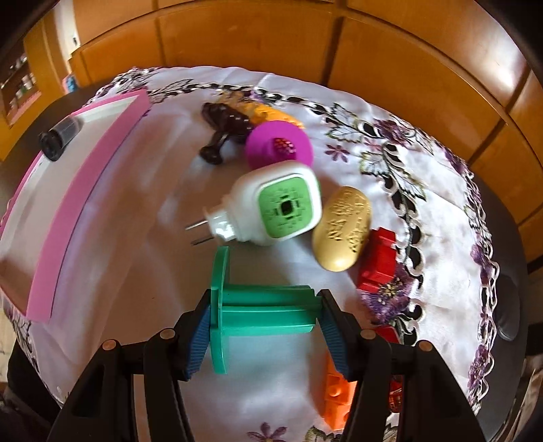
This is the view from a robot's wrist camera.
### How far away does the green spool seen at (x=265, y=314) sit from the point where this was shot, in centimeters? Tell me briefly.
The camera is 10.0 cm from the green spool seen at (x=265, y=314).

### depth of the surface at (x=414, y=208)
(in centimeters) Tell me briefly.
About 18.5 cm from the camera.

### In three-dimensional space, how far apart are the surface at (x=138, y=286) and the green spool seen at (x=265, y=314), in centimeters? Tell me briefly.
Close to 9.9 cm.

### Please determine how far apart the surface at (x=414, y=208) and the surface at (x=282, y=221) are. (in centimeters) Tell me briefly.
About 16.2 cm.

### How much farther from the viewer is the surface at (x=417, y=199) than the surface at (x=277, y=177), in centimeters? Tell me briefly.
It's 7.0 cm deeper.

### From where the camera sits, does the surface at (x=282, y=221) lie nearer than the surface at (x=329, y=67)? (yes/no)
yes

